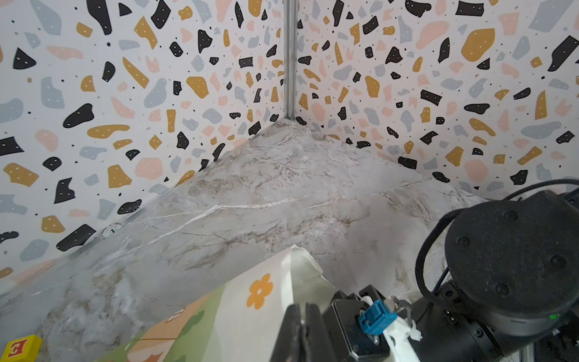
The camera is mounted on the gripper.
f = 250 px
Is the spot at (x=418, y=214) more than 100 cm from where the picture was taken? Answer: No.
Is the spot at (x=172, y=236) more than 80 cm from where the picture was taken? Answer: No.
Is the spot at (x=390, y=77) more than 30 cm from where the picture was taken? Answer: Yes.
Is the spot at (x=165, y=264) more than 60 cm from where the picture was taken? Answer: No.
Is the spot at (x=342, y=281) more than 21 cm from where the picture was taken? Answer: Yes.
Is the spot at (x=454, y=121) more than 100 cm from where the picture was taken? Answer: No.
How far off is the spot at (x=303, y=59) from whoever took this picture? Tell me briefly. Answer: The spot at (x=303, y=59) has a depth from the camera of 78.3 cm.
